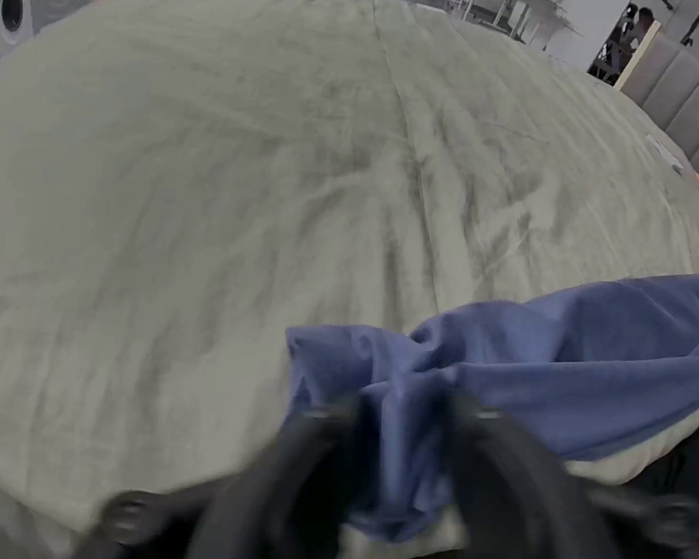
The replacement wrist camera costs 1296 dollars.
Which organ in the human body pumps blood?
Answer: The heart pumps blood around the human body.
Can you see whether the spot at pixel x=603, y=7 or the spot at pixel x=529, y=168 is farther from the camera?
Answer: Probably the spot at pixel x=603, y=7.
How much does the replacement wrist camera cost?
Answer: The replacement wrist camera costs 1296 dollars.
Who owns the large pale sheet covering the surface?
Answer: The photo can't tell.
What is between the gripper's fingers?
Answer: A piece of blue fabric
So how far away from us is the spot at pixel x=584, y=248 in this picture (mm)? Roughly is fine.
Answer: Around 232 millimetres.
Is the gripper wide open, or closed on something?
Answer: Closed on something
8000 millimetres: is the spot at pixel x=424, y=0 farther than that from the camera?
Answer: No
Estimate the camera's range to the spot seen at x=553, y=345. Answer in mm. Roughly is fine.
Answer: I'd say 149 millimetres.
